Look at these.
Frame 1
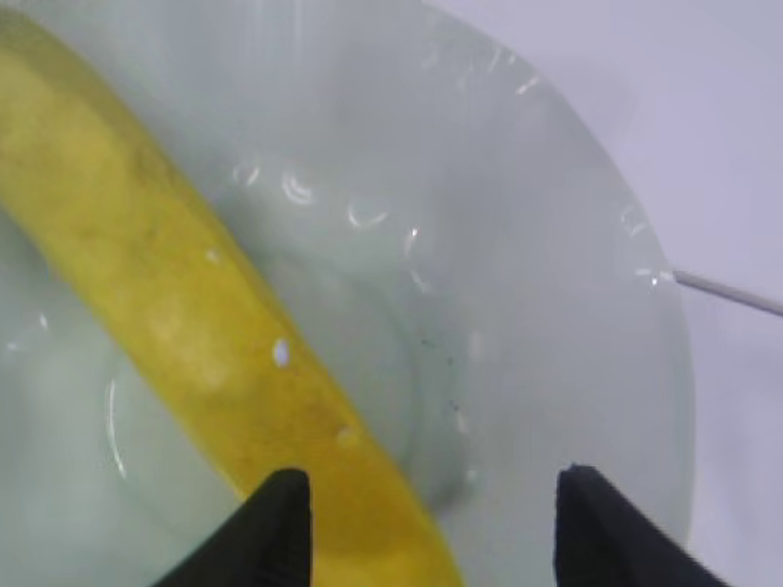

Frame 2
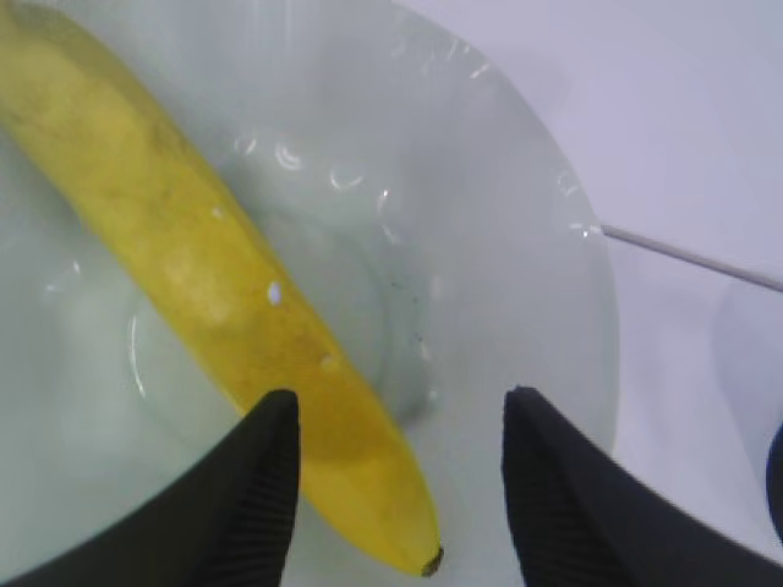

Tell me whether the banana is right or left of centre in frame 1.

left

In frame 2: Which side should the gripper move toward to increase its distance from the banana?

right

